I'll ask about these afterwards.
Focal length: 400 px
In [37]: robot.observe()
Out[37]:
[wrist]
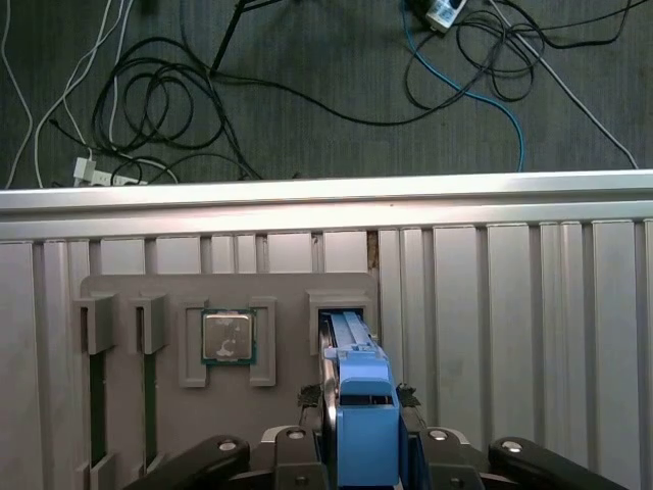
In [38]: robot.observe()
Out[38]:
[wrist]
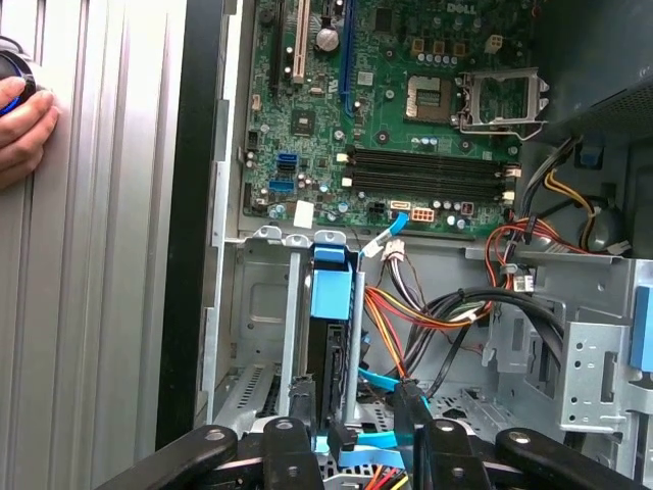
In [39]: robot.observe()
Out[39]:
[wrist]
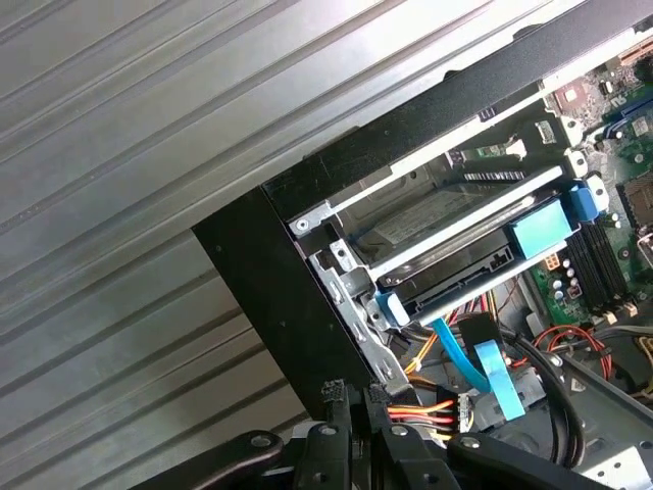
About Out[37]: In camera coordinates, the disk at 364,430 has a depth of 127 mm.
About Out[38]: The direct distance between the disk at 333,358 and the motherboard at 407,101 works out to 251 mm.
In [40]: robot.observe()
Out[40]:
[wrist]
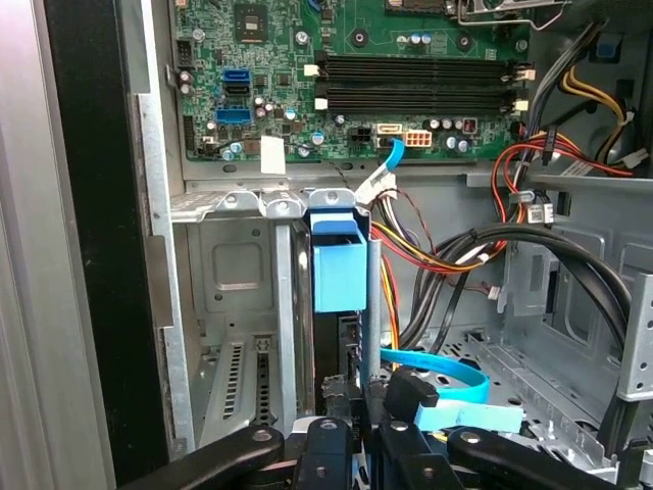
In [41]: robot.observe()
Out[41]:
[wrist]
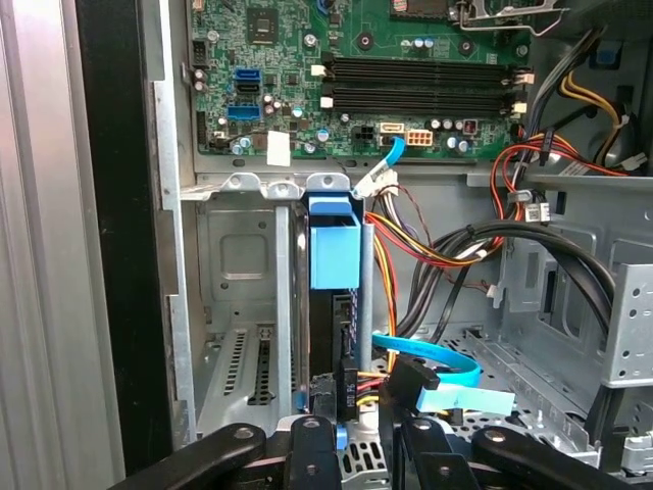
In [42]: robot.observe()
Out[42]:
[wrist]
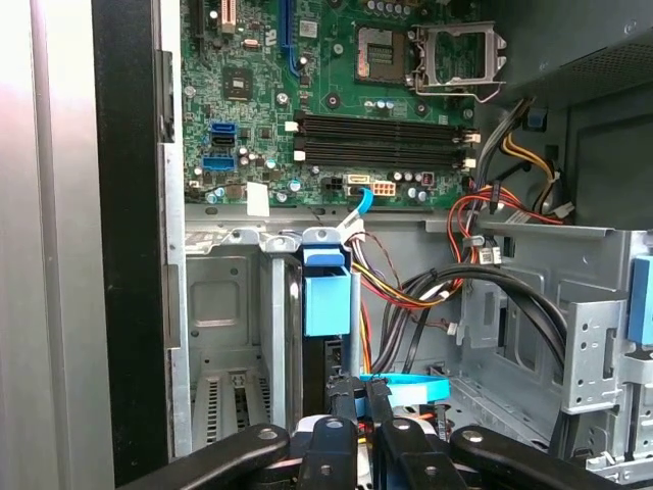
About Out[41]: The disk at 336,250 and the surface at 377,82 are 174 mm apart.
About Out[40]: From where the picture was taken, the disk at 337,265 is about 157 mm away.
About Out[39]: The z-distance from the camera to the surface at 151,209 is 345 mm.
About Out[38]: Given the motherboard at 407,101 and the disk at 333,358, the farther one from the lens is the motherboard.
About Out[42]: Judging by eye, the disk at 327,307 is 180 mm from the camera.
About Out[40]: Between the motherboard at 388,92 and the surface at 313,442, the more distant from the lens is the motherboard at 388,92.
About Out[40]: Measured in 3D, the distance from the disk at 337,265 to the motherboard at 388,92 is 175 mm.
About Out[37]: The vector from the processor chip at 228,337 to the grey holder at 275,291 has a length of 44 mm.
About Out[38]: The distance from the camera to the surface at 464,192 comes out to 364 mm.
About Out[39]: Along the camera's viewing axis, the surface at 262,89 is 332 mm out.
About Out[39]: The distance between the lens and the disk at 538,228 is 199 mm.
